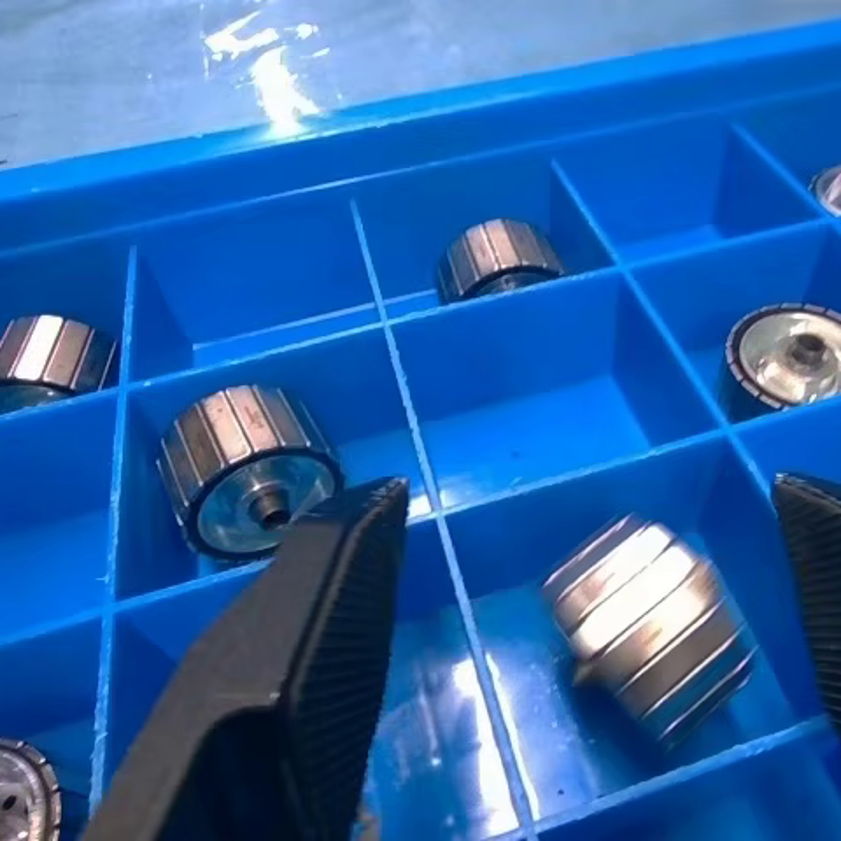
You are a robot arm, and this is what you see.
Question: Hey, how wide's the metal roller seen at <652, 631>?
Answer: 3.5 centimeters

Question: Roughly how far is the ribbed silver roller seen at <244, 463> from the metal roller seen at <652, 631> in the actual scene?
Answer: 8.0 centimeters

